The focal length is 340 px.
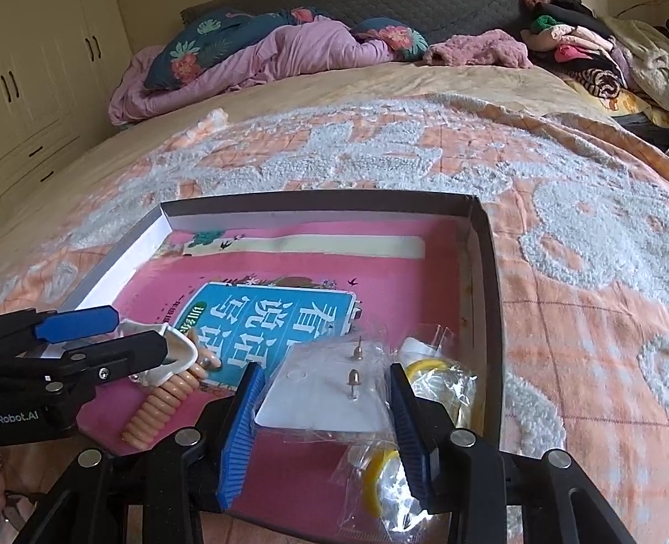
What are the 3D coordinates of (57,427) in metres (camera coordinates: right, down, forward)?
(-0.098, 0.054, 0.080)

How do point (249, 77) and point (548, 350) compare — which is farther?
point (249, 77)

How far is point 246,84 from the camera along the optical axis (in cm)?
126.6

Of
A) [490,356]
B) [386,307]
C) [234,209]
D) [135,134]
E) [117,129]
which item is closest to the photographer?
[490,356]

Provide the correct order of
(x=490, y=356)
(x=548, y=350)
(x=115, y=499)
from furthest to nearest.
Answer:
(x=548, y=350), (x=490, y=356), (x=115, y=499)

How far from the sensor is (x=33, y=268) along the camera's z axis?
1.061 ft

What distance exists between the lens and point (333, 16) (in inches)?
58.51

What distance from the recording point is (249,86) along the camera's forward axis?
126.9cm

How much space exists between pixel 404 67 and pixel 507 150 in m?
0.858

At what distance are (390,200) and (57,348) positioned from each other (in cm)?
26.4

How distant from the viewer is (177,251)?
12.04 inches

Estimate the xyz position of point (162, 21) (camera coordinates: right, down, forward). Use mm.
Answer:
(-1273, -1933, 1799)

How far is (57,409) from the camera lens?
0.078 meters

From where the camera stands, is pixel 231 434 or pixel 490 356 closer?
pixel 231 434

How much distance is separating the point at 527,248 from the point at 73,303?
1.215 feet

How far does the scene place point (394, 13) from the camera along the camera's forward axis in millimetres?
1403

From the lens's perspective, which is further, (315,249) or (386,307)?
(315,249)

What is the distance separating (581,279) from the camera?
0.197m

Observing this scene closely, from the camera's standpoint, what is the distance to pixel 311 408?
0.347ft

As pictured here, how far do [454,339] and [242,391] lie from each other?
129mm

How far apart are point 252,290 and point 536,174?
32.7 cm

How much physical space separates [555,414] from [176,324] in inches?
9.59

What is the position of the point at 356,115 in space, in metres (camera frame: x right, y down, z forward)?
(0.040, -0.280, 0.561)
